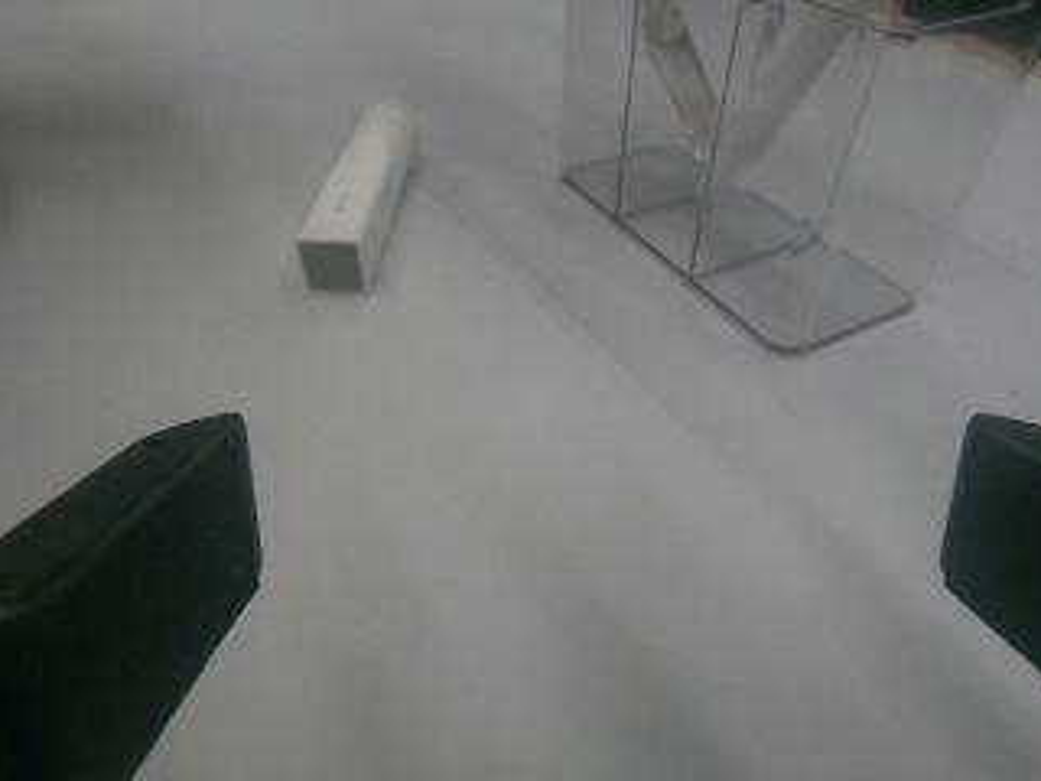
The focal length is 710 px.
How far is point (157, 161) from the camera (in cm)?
28.0
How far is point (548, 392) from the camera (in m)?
0.186
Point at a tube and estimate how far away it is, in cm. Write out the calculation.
Position in the image: (359, 196)
Edges: (324, 185), (394, 210)
Span in pixels = √((394 − 324)² + (210 − 185)²) = 74 px
Real span ≈ 2.3 cm
Distance from the camera = focal length × real span / span in pixels = 710 × 2.3 / 74 = 22.1 cm
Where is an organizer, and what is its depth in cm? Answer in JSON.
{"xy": [743, 161], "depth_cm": 18.3}
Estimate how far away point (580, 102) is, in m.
0.243
